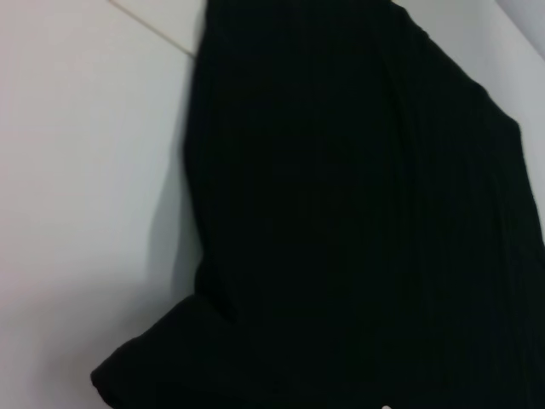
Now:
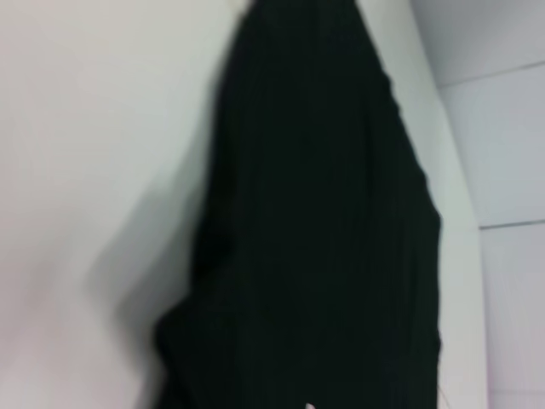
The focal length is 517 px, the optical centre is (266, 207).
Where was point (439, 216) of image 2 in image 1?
[515, 121]
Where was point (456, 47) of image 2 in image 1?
out of view
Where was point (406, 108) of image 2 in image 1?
[433, 30]
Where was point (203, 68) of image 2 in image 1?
[163, 138]
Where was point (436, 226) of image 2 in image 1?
[511, 136]
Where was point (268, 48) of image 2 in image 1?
[231, 74]
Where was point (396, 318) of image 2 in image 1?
[483, 262]
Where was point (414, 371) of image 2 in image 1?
[524, 305]
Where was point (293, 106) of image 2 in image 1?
[280, 116]
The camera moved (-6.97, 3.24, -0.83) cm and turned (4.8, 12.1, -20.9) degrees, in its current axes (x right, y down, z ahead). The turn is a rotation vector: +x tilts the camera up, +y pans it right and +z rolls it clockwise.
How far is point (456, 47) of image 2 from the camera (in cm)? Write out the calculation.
Same point in image 1: out of view, so can't triangulate
Depth by eye ~ 91.3 cm
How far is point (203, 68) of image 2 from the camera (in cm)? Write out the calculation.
Same point in image 1: (163, 138)
Lens distortion: small
With the camera's turn undone = (163, 138) rotated by (-4.8, -12.1, 20.9) degrees = (73, 124)
Parallax in x = 73 - 203 = -130 px
Pixels from centre = 73 - 266 = -193 px
Depth = (focal length * move right - pixels from centre * move ahead) / parallax = (517 * (-6.97) - (-193) * (-0.83)) / (-130) = (-3603.49 - 160.19) / (-130) = -3763.68 / (-130) = 29.0 cm
